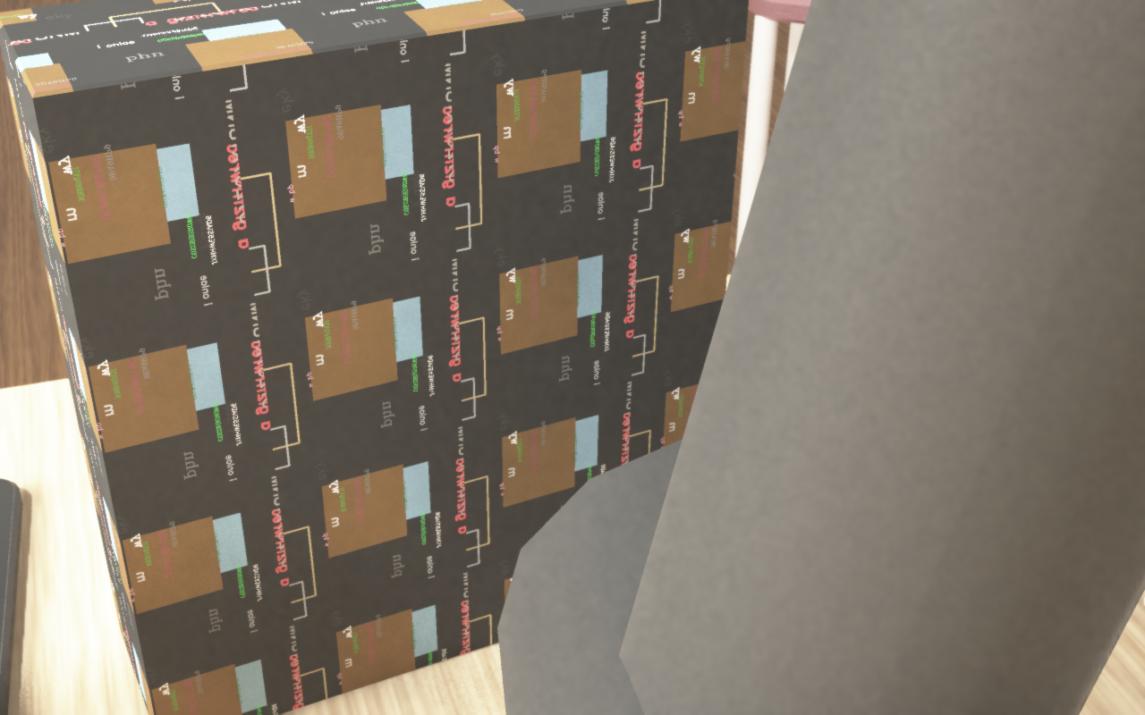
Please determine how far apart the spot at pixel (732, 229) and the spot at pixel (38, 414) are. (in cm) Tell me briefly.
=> roughly 172.7 cm
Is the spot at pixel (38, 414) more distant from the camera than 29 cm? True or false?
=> true
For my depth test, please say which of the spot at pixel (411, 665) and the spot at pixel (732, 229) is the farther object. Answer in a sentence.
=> It would be the spot at pixel (732, 229).
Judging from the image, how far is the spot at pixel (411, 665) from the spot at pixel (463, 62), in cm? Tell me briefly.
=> Close to 19.1 cm.
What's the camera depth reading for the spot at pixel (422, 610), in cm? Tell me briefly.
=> Maybe 44.2 cm.
